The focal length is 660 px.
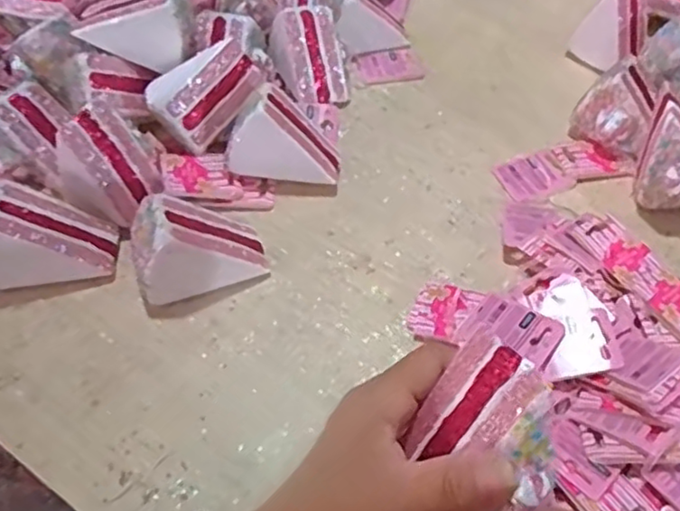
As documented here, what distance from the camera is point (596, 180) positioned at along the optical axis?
555 mm

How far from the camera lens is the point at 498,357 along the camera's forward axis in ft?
0.889

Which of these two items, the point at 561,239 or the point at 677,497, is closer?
the point at 677,497

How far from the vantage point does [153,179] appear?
1.749 ft

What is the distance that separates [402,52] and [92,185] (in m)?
0.336

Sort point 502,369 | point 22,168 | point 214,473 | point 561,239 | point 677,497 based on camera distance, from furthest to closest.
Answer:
point 22,168, point 561,239, point 214,473, point 677,497, point 502,369

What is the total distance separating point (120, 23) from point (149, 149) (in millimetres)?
106

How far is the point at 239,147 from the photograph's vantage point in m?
0.543

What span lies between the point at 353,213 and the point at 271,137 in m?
0.089

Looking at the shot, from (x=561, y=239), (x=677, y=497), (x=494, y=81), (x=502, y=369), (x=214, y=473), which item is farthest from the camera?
(x=494, y=81)

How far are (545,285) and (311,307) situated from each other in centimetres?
17.1

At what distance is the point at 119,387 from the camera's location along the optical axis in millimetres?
458

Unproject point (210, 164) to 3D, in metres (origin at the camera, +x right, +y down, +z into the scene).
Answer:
(-0.106, -0.076, 0.564)

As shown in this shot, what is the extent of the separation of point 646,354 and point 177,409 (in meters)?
0.309

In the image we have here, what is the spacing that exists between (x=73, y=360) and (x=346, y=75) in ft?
1.153

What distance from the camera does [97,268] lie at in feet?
1.680

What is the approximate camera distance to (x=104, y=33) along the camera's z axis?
1.861 feet

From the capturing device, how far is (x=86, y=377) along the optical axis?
1.519 feet

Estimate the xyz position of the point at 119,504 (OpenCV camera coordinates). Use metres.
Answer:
(-0.131, 0.149, 0.408)

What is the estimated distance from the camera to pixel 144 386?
45.5 cm

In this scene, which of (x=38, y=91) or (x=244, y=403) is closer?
(x=244, y=403)

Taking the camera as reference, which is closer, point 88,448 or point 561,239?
point 88,448

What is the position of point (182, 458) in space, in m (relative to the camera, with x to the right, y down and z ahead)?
(-0.097, 0.126, 0.423)
